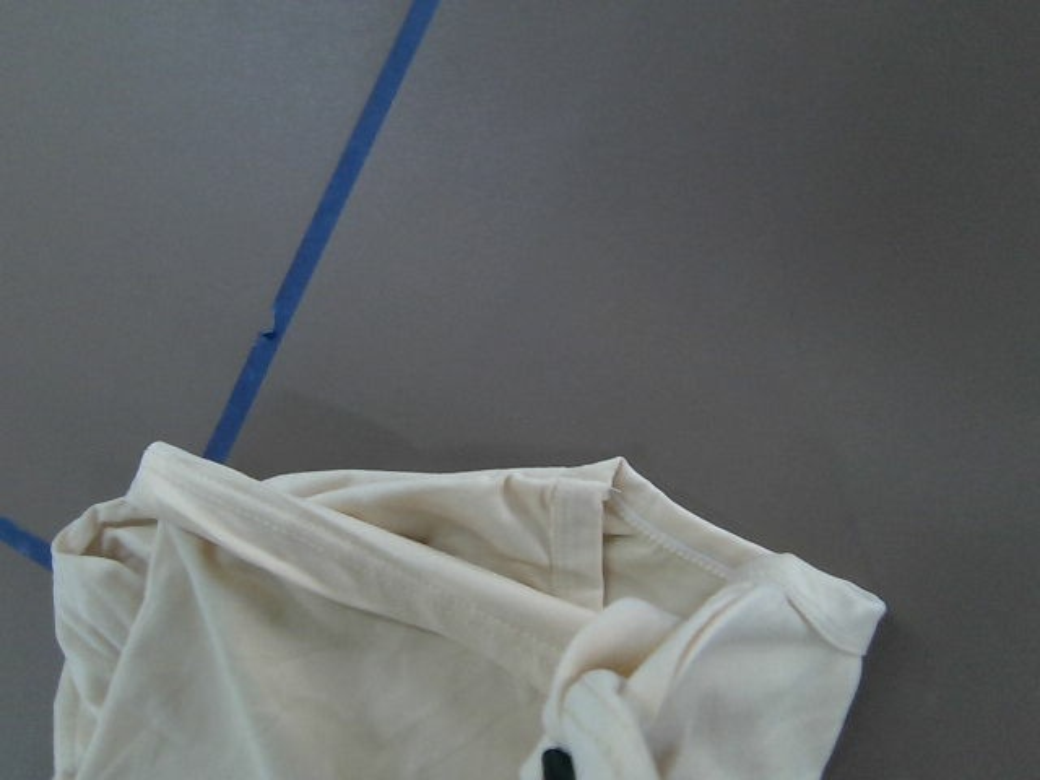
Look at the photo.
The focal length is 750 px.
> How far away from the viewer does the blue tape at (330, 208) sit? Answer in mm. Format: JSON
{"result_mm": 297}
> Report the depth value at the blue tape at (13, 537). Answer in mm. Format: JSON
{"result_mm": 318}
